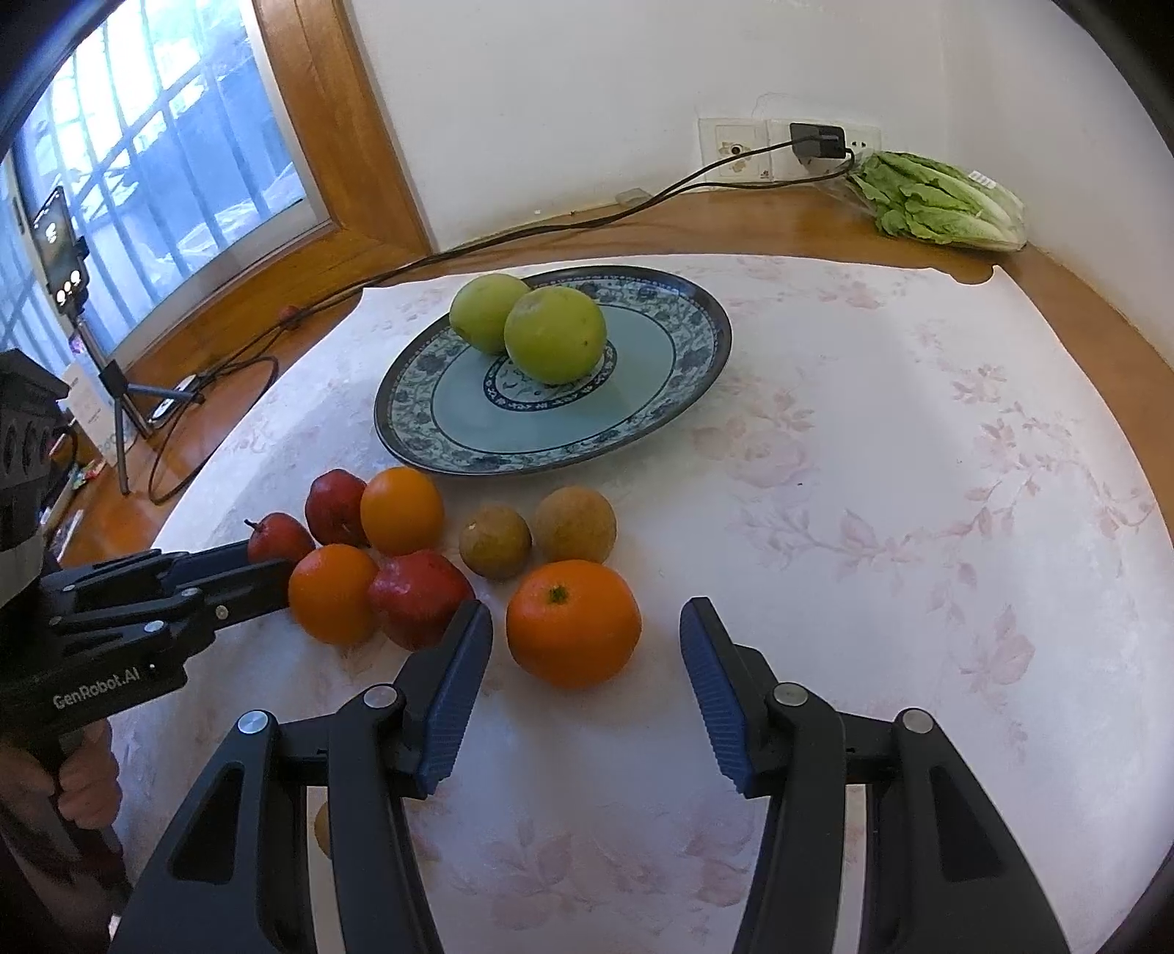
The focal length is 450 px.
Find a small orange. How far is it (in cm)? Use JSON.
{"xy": [572, 617], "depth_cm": 10.8}
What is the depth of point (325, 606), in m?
0.125
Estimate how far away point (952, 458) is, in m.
0.140
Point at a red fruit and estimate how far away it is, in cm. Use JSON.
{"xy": [417, 591], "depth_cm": 12.3}
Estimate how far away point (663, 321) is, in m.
0.223
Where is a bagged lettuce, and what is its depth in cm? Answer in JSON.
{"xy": [927, 200], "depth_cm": 27.0}
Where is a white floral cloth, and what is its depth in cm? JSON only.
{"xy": [902, 498], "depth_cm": 13.6}
